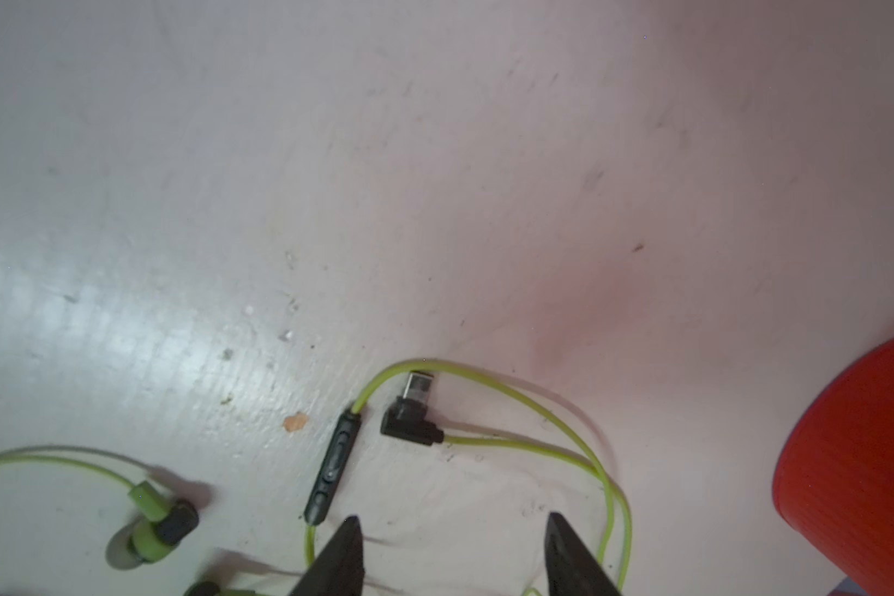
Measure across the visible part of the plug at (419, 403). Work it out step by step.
Actual span ≈ 2.1 cm
Opposite edges: (410, 440), (428, 373)
Span in pixels = √((428 − 410)² + (440 − 373)²) = 69 px
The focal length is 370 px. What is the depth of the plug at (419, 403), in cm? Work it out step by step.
Depth = focal length × actual span ÷ span in pixels = 370 × 2.1 ÷ 69 = 11.3 cm
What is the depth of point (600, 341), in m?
0.122
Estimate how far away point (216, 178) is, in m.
0.087
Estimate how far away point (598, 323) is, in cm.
12.0
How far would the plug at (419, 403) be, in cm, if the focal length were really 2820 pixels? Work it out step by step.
Depth = focal length × actual span ÷ span in pixels = 2820 × 2.1 ÷ 69 = 85.8 cm
